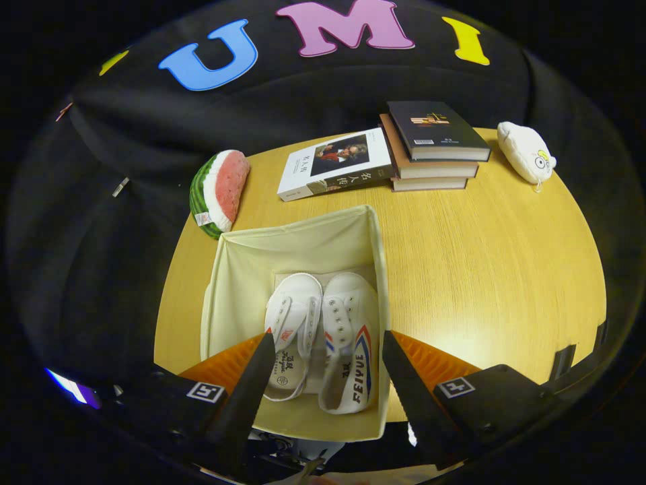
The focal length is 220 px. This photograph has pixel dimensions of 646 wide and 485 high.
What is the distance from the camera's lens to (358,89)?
20.62 inches

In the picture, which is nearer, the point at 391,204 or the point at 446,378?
the point at 446,378

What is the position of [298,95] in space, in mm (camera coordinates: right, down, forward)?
(-81, -536, 548)

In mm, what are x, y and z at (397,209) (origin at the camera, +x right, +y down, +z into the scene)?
(148, -76, 421)

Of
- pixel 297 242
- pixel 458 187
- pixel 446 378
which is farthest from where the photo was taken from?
pixel 458 187

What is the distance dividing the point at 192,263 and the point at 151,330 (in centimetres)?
47.9

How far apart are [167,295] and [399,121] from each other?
779 millimetres

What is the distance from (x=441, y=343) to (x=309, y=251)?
0.27 meters

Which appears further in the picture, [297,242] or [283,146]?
[283,146]

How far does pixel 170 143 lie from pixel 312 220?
0.79 m

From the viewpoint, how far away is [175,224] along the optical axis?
818 millimetres

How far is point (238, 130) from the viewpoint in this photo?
0.64 m

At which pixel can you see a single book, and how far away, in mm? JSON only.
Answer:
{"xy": [336, 165], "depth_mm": 449}

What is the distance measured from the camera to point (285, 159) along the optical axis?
2.050ft

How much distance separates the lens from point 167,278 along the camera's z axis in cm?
53.4

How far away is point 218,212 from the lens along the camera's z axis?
1.562 feet

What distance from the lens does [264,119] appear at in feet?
2.04

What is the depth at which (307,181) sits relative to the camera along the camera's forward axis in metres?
0.46
